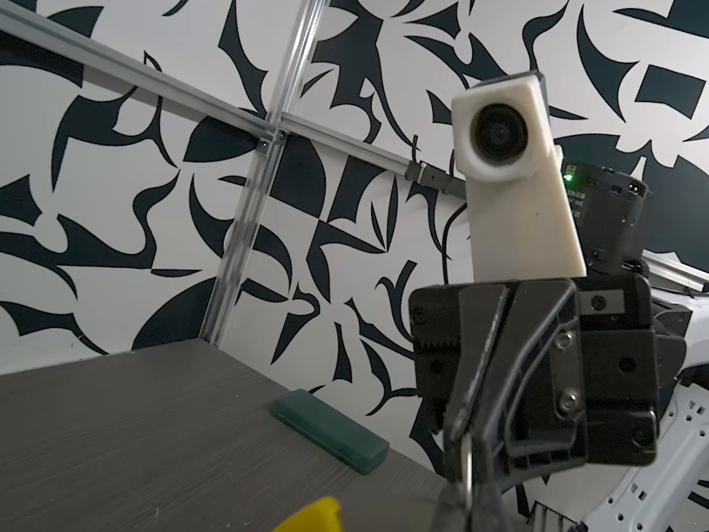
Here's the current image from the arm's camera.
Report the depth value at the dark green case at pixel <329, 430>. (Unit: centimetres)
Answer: Its depth is about 69.9 cm.
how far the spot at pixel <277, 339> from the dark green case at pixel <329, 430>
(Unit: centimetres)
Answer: Estimated: 28.9 cm.
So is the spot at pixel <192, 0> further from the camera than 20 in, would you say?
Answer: yes
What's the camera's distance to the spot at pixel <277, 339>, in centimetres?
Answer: I'd say 94.4 cm.
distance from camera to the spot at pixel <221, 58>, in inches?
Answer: 31.8 in or so.
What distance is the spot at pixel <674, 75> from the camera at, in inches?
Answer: 23.1 in from the camera.
